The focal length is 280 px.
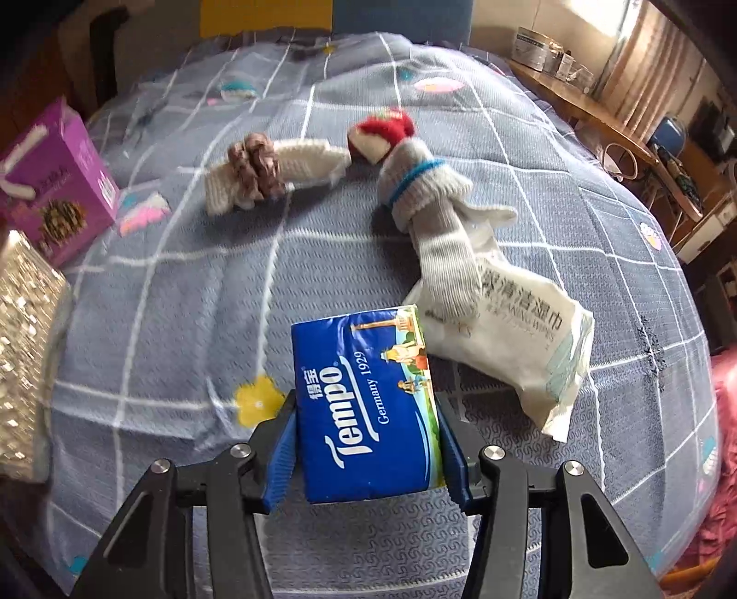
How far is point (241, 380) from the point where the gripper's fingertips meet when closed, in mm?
69

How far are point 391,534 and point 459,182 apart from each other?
20.1cm

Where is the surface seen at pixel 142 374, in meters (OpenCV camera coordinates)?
(-0.140, 0.033, 0.134)

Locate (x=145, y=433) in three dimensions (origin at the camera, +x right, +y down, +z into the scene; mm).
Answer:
(-129, 65, 118)

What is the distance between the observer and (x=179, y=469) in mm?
66

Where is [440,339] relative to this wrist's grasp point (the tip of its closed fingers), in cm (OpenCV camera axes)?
(3.5, -2.8, 0.6)

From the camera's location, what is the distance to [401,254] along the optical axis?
0.591 feet

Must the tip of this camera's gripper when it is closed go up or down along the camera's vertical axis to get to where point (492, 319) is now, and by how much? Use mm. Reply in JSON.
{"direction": "up", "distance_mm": 38}

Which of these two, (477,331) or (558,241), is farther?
(558,241)

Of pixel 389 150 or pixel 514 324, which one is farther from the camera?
pixel 389 150

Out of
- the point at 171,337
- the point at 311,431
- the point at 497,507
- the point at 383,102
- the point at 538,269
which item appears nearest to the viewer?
the point at 497,507

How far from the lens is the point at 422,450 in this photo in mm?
91

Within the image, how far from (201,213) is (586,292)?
320 millimetres

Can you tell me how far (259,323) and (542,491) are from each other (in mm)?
155

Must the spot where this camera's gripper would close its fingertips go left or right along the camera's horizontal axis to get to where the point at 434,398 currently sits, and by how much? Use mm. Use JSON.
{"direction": "right", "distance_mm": 26}

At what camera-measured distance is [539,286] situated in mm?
123

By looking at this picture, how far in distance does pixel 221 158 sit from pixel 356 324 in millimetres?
238

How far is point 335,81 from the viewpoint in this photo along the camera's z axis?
26.7cm

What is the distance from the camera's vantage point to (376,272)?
0.569ft

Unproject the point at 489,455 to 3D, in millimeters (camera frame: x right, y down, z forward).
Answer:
(37, 41, 73)

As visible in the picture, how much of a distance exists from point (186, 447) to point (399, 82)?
43.7 cm

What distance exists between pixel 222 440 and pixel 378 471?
86mm

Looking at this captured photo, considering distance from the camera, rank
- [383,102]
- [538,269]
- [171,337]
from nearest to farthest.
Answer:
1. [171,337]
2. [538,269]
3. [383,102]

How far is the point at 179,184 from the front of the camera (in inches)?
7.96

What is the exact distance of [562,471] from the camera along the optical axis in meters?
0.062

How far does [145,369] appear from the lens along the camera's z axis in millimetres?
136

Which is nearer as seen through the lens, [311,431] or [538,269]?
[311,431]
